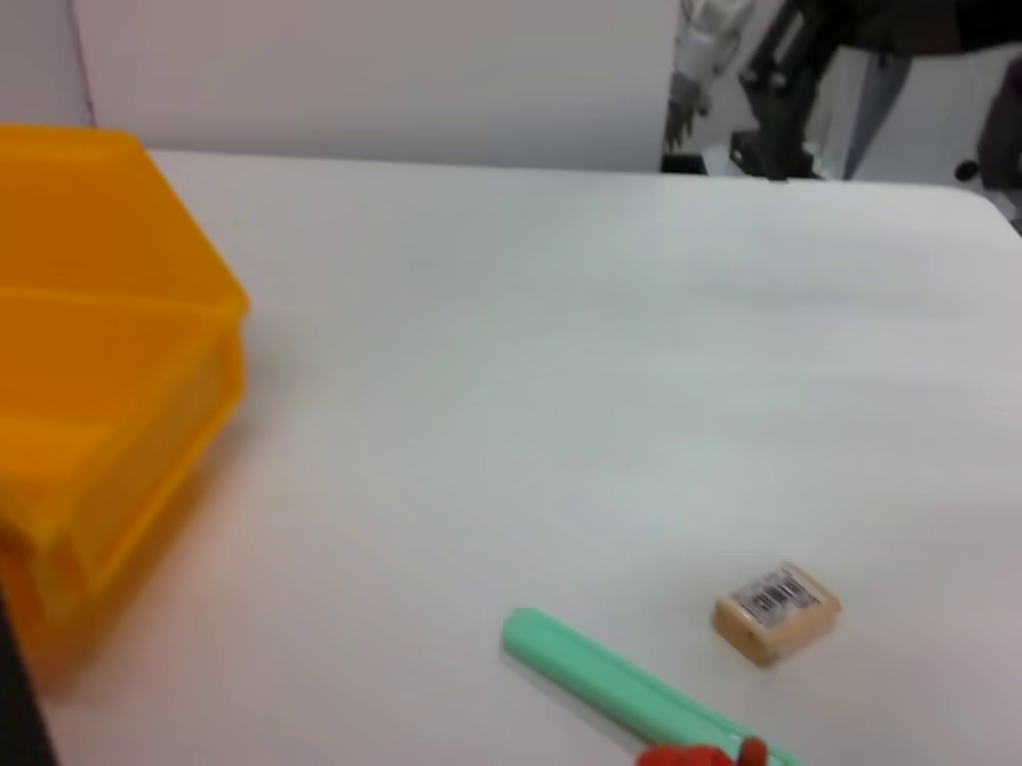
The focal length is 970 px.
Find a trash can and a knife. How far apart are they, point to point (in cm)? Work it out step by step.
Trash can: pixel (96, 366), depth ~ 37.3 cm
Knife: pixel (615, 685), depth ~ 27.6 cm
Difference across the image ~ 20.7 cm
Depth difference = 37.3 - 27.6 = 9.7 cm
Straight-line distance = sqrt(difference across the image**2 + depth difference**2) = sqrt(20.7**2 + 9.7**2) = 22.9 cm
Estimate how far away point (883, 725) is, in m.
0.278
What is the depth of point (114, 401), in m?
0.380
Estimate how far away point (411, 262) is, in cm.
53.7
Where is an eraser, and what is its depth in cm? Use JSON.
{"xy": [773, 610], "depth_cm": 29.6}
